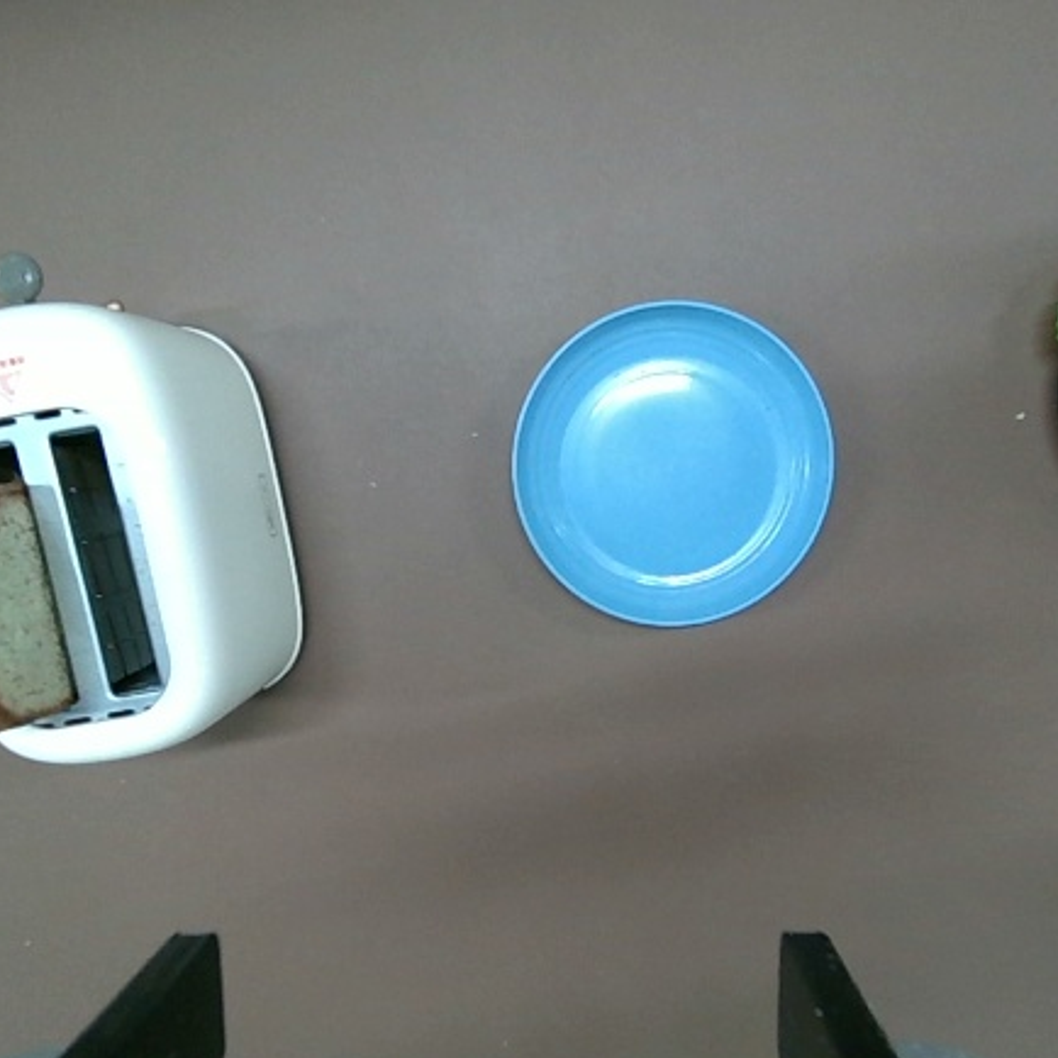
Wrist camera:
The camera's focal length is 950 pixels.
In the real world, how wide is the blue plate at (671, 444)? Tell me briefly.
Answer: I'd say 19.9 cm.
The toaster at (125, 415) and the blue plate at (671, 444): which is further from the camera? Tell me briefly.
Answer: The blue plate is further.
